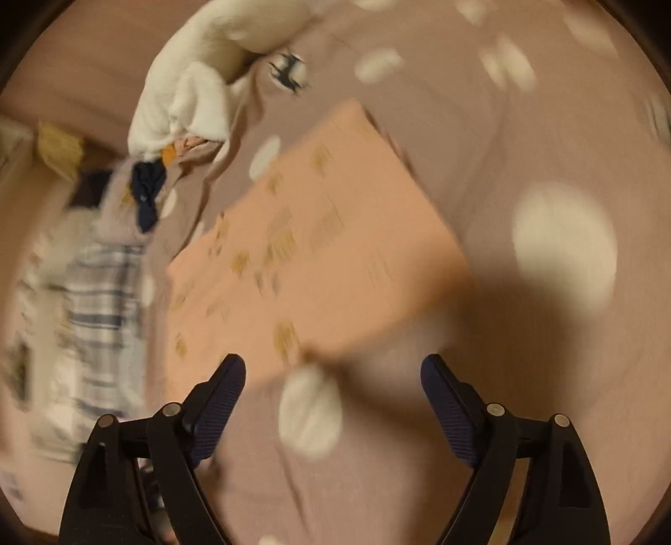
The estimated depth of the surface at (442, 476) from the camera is 99 millimeters.
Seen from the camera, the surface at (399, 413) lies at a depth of 125 millimeters.
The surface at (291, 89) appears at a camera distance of 316 millimeters.
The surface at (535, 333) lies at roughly 95 millimeters from the camera.
